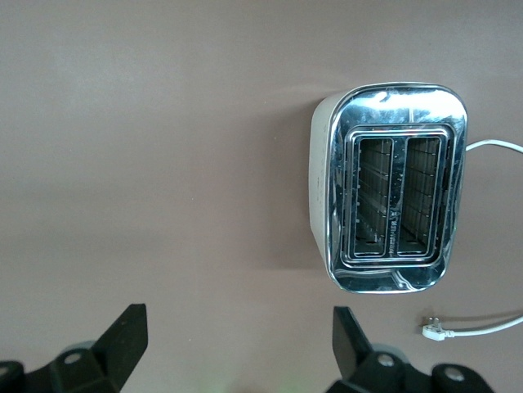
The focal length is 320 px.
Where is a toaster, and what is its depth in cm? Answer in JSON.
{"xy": [391, 179], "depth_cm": 35.5}
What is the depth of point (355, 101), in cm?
33.4
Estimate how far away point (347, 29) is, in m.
0.48
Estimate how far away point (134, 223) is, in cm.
55.9
